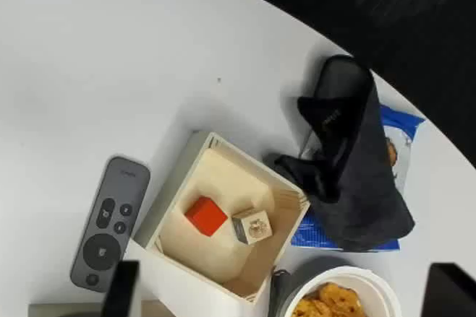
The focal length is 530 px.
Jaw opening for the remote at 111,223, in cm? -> The remote at 111,223: about 4.5 cm.
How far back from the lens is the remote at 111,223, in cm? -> Depth: 54.9 cm.
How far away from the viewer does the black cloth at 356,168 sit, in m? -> About 0.556 m.
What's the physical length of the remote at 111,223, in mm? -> About 141 mm.
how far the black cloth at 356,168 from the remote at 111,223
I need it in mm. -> They're about 262 mm apart.
